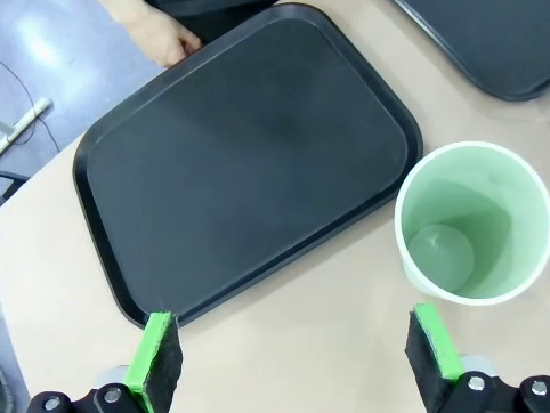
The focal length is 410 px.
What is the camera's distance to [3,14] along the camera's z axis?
6.698 ft

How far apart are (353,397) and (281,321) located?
9.5cm

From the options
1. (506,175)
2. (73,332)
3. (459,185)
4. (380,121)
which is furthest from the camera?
(73,332)

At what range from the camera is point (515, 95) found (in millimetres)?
351

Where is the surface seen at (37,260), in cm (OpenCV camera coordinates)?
(-29.6, 6.7, 45.2)

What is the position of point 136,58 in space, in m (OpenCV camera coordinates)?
(-0.587, -0.617, 1.596)

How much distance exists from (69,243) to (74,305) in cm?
7.3

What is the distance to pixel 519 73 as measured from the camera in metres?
0.359

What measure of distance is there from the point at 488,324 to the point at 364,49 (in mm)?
302

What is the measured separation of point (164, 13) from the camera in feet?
1.647

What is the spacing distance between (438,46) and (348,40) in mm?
96

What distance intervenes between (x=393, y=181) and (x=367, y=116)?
7.1cm

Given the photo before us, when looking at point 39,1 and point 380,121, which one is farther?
point 39,1

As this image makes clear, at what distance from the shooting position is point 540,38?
1.186 feet

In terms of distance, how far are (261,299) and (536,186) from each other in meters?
0.257

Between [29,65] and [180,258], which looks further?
[29,65]

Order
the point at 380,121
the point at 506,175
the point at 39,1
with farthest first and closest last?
the point at 39,1 → the point at 380,121 → the point at 506,175

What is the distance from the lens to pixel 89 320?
16.29 inches

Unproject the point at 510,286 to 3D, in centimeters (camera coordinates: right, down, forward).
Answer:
(12.6, 4.4, 19.4)

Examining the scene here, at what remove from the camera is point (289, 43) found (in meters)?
0.431

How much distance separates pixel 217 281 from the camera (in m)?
0.385

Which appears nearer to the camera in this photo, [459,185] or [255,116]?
[459,185]

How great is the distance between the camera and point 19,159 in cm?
165.2
